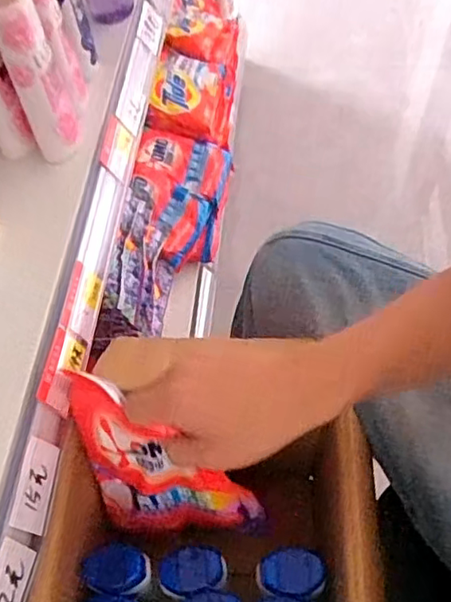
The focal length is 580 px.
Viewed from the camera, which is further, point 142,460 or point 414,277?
point 414,277

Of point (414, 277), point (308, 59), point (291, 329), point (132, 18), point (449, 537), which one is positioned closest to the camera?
point (449, 537)

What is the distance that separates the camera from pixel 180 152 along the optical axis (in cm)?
118.0

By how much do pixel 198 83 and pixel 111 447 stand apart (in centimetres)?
96.5

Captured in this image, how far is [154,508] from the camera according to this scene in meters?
0.501

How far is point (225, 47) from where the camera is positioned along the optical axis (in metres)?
1.321

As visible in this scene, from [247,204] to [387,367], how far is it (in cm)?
110.9

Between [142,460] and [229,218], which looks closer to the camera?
[142,460]

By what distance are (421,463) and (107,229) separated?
1.205 feet

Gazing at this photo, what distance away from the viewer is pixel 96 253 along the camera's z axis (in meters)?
0.549

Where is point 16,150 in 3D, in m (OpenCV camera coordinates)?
(-0.214, -0.149, 0.606)

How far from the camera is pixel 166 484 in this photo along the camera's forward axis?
18.92 inches

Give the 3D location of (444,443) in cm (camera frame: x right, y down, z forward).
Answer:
(18.2, 12.1, 47.9)

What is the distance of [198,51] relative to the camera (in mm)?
1271

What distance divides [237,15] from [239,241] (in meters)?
0.541

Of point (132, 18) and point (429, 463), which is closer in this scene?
point (429, 463)

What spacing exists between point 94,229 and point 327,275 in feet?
0.746

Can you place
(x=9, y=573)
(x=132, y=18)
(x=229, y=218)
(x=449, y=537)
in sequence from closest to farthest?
(x=9, y=573) < (x=449, y=537) < (x=132, y=18) < (x=229, y=218)

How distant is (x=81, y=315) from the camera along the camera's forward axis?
20.16 inches

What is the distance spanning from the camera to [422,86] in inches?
62.47

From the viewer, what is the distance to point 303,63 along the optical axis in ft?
5.406

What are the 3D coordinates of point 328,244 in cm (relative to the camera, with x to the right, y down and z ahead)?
(10.2, -5.2, 59.6)

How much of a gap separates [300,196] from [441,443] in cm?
109.8
